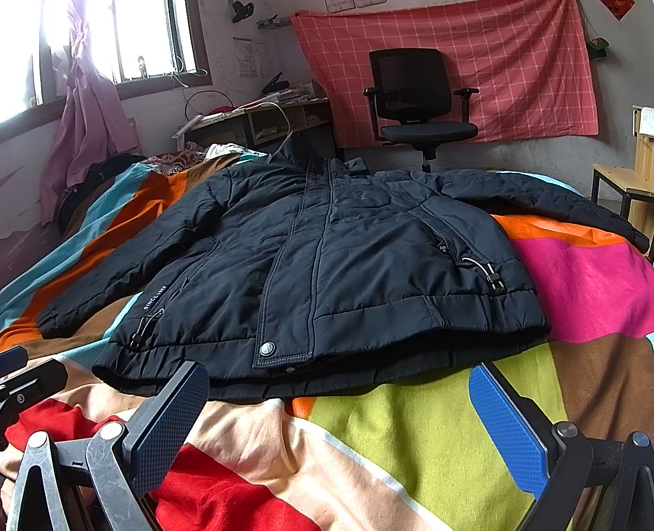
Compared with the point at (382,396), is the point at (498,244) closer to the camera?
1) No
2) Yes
1
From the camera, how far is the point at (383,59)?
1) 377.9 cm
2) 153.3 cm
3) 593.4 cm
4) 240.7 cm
2
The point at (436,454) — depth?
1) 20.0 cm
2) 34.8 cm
1
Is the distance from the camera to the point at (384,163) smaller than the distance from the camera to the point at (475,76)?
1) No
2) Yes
1
